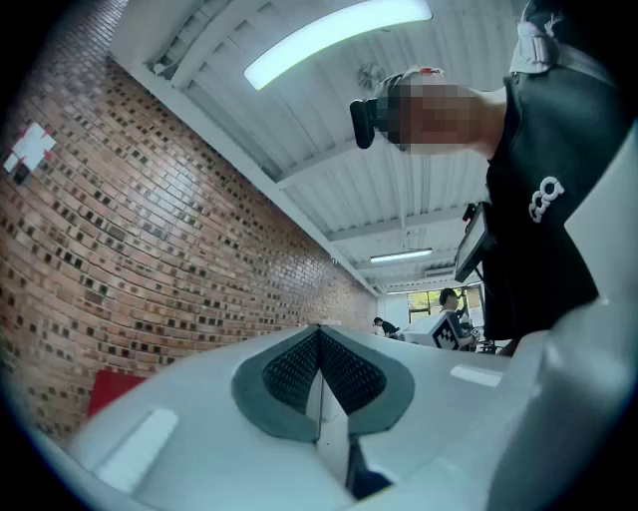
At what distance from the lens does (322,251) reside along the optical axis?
259.6 centimetres

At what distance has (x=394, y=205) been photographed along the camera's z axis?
2191 mm

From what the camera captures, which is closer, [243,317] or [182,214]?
[182,214]

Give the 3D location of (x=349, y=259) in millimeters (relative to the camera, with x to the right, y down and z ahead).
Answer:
(895, 242, 4249)

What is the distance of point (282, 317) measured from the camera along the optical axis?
151.7 centimetres

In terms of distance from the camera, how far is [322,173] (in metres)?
1.804

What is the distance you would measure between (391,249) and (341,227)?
1.516 m

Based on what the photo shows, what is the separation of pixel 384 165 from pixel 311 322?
7.385ft

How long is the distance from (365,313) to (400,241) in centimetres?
273.5

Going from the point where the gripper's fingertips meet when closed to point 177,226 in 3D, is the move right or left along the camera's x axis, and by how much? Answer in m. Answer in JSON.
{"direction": "left", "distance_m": 0.940}

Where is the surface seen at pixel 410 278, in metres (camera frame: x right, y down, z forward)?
(3.155, 0.942, 4.662)

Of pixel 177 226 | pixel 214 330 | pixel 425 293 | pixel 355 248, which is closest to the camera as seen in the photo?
pixel 177 226

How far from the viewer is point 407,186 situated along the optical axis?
1821mm

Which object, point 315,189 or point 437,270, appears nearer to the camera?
point 315,189

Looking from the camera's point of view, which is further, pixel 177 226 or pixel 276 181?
pixel 276 181

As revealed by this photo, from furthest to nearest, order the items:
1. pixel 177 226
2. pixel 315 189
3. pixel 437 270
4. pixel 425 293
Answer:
pixel 425 293
pixel 437 270
pixel 315 189
pixel 177 226

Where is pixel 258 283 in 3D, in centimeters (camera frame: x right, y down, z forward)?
(-55.1, 30.2, 133.2)

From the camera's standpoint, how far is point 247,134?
1338 mm

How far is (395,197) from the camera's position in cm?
203.8

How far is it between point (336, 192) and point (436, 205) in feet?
5.450

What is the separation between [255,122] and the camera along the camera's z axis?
48.10 inches

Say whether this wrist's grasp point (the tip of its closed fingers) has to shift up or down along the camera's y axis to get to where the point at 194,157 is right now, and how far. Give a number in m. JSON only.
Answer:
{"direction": "up", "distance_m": 0.807}

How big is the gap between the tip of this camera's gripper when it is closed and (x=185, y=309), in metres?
1.121

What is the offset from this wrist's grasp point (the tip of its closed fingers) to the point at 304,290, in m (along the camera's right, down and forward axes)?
(-0.187, 0.469, 1.843)

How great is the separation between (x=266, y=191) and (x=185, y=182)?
0.873 metres

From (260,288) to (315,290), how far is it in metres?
1.010

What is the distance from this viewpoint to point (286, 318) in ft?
5.121
